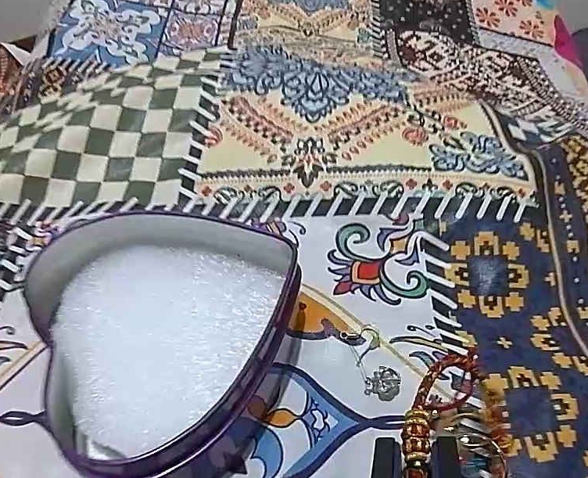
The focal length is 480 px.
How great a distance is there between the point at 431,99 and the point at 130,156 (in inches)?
6.74

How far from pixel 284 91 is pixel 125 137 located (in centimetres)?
8.9

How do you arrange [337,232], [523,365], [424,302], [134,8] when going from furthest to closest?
[134,8]
[337,232]
[424,302]
[523,365]

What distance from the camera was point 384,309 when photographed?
0.619ft

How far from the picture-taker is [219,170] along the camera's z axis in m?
0.234

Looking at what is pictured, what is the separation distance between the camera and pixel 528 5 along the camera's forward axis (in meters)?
0.630

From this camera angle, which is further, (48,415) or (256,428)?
(256,428)

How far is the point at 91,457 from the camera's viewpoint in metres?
0.115

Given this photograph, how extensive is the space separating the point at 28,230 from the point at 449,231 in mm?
204

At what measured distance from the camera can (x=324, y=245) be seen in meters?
0.216

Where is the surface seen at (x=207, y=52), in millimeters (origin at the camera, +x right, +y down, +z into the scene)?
(-64, -127, 308)

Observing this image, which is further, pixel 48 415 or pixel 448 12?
pixel 448 12

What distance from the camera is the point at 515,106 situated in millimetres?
467

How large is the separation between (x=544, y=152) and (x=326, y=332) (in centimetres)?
16.2

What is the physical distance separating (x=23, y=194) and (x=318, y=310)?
0.162 metres

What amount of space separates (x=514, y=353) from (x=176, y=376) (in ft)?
0.429

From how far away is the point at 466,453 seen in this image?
14.4 centimetres

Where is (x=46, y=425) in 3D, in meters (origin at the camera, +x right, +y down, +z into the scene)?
(-0.093, 0.059, 0.147)

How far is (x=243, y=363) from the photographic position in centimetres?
14.2

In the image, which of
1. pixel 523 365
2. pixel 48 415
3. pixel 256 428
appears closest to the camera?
pixel 48 415

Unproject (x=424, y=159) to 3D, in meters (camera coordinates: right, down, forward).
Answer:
(0.062, -0.040, 0.229)

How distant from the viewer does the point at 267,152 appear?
9.31 inches

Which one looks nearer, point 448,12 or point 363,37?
point 363,37
